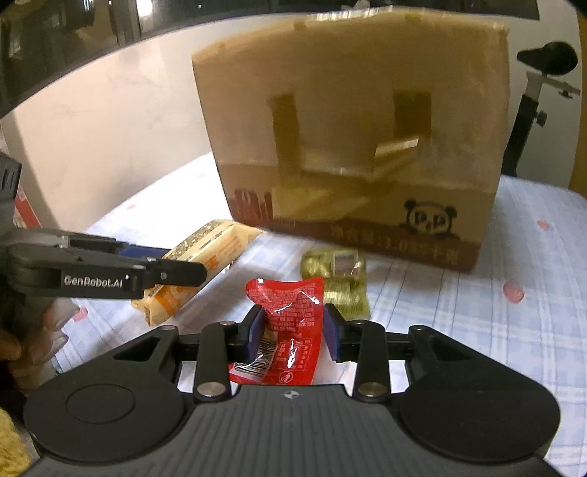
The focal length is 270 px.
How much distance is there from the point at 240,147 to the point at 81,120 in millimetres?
1070

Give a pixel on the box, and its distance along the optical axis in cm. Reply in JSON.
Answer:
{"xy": [367, 128], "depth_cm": 19.3}

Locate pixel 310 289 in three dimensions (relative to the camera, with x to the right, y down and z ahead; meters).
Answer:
(0.011, 0.025, 0.154)

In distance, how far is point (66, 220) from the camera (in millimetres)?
948

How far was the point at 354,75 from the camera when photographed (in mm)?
171

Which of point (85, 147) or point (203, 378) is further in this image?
point (85, 147)

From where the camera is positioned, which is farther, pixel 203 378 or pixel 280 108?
pixel 280 108

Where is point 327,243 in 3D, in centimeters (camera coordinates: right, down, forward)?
(3.9, -0.2, 29.0)

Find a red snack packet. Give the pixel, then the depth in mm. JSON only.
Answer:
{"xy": [290, 330], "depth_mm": 140}

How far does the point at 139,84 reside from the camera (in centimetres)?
86.3

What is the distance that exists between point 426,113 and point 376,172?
0.194 feet

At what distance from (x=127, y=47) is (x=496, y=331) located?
4.474 feet

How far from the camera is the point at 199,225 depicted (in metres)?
0.369

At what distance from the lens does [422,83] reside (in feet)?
0.489

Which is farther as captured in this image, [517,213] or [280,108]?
[517,213]

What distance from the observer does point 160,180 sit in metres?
0.581

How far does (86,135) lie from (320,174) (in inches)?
45.36

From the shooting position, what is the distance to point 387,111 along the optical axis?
6.94 inches

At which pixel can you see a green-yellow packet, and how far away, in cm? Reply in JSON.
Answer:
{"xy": [336, 284], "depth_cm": 22.6}

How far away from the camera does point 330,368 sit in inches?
6.80

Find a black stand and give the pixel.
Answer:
(536, 95)
